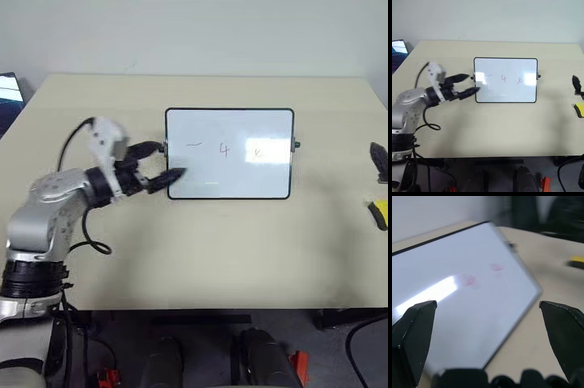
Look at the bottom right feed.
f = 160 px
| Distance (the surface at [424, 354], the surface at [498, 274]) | 0.25 m |
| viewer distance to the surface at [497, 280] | 0.30 m |
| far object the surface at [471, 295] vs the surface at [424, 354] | The surface at [471, 295] |
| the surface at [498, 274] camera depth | 0.31 m |
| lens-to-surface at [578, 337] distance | 0.07 m |
